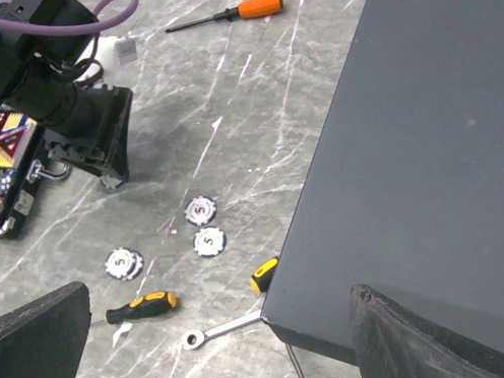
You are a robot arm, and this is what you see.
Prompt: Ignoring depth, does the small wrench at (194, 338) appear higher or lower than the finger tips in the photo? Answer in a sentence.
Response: In the photo, the small wrench at (194, 338) appears lower than the finger tips.

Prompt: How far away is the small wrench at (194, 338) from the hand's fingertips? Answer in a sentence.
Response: The small wrench at (194, 338) sits 35.2 centimetres from the gripper's fingertips.

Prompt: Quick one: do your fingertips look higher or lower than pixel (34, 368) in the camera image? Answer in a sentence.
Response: The fingertips are higher in the camera image.

